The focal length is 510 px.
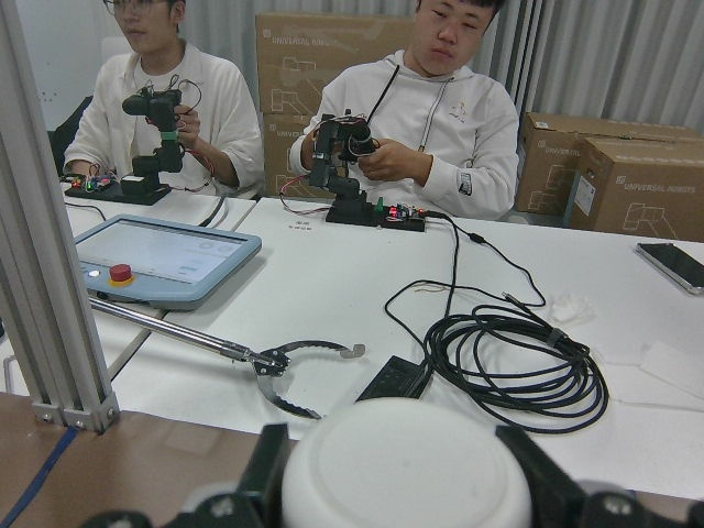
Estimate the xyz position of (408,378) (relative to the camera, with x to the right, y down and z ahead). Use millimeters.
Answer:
(64, 135, 600)

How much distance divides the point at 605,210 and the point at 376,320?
201.2 centimetres

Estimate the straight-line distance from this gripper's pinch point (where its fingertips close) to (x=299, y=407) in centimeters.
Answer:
43.6

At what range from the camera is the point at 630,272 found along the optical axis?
89.6cm

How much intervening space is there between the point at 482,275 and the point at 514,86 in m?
2.466

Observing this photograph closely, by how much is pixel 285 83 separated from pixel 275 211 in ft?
6.024

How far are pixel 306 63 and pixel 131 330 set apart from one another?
2236 mm

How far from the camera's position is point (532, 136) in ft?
8.947

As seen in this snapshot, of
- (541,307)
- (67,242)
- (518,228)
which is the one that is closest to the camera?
(67,242)

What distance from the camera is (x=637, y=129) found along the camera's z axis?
278.0 cm

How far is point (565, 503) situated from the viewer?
0.110 meters

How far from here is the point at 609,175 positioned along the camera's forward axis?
230.5 cm

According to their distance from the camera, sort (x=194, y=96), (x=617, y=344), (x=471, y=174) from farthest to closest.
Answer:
(x=194, y=96) → (x=471, y=174) → (x=617, y=344)

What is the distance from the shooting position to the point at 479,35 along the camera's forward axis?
3.877 feet

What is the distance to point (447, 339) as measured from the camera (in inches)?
27.39

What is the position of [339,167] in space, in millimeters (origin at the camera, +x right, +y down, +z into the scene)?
(-33, -212, 1124)

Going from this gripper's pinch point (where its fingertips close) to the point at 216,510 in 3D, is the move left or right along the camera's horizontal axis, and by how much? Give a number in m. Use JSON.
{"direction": "left", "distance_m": 0.040}

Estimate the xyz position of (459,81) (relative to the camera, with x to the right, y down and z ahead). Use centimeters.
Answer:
(26.5, -46.0, 129.2)

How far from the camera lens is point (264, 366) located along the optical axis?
61.8cm

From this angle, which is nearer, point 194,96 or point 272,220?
point 272,220

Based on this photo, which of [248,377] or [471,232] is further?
[471,232]

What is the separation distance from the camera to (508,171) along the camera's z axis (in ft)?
4.239

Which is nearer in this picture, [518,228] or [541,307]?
[541,307]

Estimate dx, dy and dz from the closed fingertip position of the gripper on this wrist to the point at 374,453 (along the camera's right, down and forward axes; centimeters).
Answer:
(-0.7, -1.2, -3.6)

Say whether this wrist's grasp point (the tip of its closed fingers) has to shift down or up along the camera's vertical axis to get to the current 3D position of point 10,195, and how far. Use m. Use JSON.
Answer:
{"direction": "up", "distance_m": 0.103}

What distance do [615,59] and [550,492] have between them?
330.1 cm

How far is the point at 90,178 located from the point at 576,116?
2.731 m
